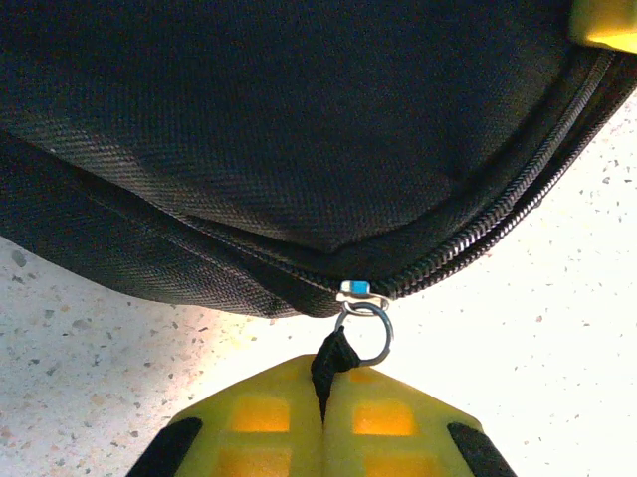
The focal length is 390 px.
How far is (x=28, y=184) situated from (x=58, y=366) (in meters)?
0.059

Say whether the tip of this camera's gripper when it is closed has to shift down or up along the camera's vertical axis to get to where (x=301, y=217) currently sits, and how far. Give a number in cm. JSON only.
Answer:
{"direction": "up", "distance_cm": 3.9}

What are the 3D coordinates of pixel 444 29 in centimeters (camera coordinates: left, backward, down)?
(-4.2, -12.8, -7.0)

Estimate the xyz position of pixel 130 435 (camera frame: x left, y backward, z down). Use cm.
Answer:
(6.3, -12.9, 6.6)

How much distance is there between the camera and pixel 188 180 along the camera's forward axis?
0.089 metres

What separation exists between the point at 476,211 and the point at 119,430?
0.433 ft

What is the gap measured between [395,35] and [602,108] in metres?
0.067

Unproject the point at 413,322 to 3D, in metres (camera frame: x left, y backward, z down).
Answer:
(-0.037, -0.151, 0.033)

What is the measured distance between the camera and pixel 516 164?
0.350 ft

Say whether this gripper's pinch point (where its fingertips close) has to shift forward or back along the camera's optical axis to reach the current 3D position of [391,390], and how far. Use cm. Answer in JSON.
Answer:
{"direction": "back", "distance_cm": 2.0}

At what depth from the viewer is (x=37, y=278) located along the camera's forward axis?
0.124 metres

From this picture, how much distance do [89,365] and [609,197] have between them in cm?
22.1

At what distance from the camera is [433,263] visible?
9.6cm

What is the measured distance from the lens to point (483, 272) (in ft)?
0.519

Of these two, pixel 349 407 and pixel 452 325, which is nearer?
pixel 349 407

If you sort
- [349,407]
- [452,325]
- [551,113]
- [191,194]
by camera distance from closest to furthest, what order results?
1. [349,407]
2. [191,194]
3. [551,113]
4. [452,325]

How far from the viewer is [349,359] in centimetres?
8.7

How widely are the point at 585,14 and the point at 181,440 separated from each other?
0.145 metres

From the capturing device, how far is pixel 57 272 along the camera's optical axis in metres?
0.125

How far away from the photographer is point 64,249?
118mm

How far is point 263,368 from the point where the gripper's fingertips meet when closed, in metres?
0.052

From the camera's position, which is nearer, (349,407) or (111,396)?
(349,407)

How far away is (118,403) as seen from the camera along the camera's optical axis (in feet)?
0.421

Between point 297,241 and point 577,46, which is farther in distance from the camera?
point 577,46

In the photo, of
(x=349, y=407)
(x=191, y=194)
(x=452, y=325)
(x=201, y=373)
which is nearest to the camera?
(x=349, y=407)

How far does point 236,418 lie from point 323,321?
0.079m

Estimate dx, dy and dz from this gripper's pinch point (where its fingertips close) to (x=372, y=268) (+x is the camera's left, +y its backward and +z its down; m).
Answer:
(-0.012, -0.003, -0.027)
